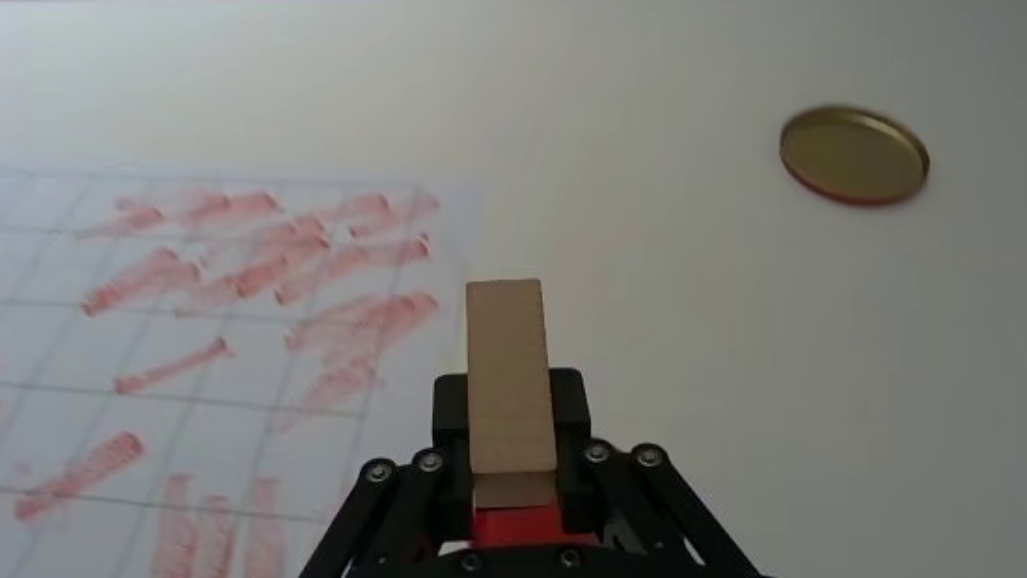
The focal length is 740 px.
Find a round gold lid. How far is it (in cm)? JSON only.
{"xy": [856, 157], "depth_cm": 35.1}
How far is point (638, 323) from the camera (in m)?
0.299
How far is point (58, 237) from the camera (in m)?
0.340
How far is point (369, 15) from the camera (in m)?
0.454
